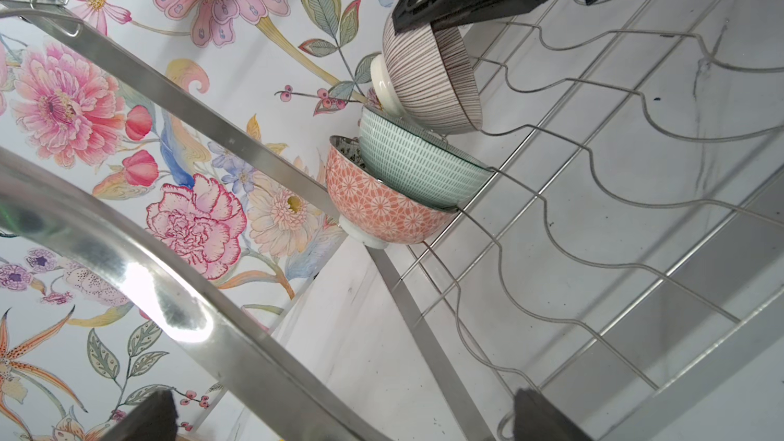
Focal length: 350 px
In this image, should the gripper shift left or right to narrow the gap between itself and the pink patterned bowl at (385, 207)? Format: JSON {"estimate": "right"}
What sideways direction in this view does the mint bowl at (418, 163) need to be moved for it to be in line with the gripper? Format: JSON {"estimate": "left"}
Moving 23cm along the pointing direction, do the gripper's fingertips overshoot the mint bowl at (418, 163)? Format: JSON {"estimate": true}
